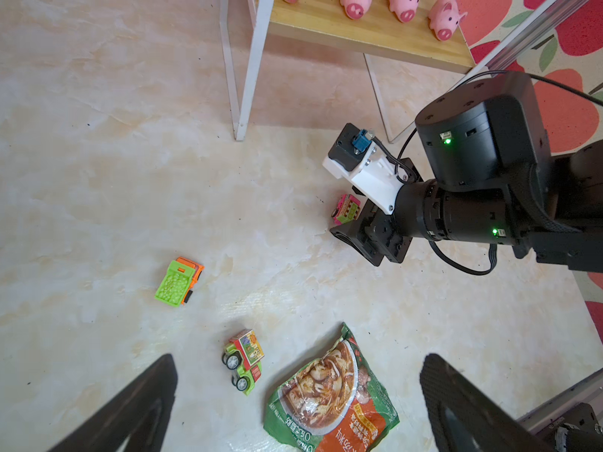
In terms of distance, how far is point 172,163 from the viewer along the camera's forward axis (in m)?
0.315

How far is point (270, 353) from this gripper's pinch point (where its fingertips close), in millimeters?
223

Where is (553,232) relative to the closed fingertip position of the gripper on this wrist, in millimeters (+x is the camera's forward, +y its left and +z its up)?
(74, -168, 45)

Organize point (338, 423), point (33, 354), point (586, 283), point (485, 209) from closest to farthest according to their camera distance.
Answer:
point (485, 209) → point (33, 354) → point (338, 423) → point (586, 283)

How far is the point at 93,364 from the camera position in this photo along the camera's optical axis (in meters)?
0.239

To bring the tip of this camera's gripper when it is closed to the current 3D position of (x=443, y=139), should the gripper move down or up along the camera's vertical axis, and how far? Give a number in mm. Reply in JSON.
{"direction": "up", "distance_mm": 107}

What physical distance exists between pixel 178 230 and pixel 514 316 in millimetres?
572

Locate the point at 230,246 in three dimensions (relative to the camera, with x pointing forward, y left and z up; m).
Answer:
(0.313, 0.088, -0.024)

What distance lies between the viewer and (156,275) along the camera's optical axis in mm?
276

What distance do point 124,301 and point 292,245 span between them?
19.5 cm

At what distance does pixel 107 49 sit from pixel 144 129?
11.8cm

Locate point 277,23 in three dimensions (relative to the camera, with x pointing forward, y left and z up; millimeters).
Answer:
(219, 21, 166)

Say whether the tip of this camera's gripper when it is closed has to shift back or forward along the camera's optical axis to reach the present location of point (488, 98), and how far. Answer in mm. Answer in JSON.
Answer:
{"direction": "forward", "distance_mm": 67}

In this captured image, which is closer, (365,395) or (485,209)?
(485,209)

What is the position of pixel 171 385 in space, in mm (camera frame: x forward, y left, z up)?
(92, 47, -53)

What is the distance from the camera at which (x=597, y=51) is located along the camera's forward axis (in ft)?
1.797

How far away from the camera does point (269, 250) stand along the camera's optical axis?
13.00 inches

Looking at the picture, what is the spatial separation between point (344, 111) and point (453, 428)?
0.446 m

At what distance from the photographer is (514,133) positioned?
16.4 cm

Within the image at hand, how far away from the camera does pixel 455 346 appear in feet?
1.295

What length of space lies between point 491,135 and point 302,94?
0.319 m

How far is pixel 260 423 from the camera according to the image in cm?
27.5

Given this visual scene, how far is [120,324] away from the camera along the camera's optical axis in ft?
0.833

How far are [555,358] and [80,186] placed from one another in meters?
0.775

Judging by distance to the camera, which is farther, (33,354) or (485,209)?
(33,354)

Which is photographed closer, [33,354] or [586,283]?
[33,354]

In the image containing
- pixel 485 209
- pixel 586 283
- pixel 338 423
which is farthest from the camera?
pixel 586 283
